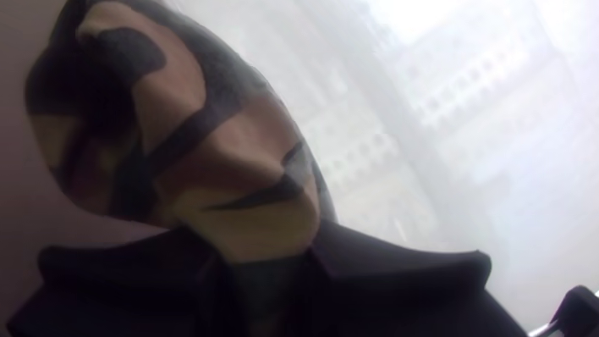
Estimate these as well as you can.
Prompt: Which of the point at 465,41 or the point at 41,240 is the shorter distance from the camera?
Response: point at 41,240

Prompt: The point at 497,116 or the point at 75,240: which one is farther away from the camera?
Response: point at 497,116

Prompt: Give the depth of the point at 515,157 relative to the camera. (Unit: metres) Number only.
Response: 0.505

Prompt: Please compute the straight-line distance between the point at 75,240 and the point at 515,157. (Unit: metres) Number only.
Response: 0.727

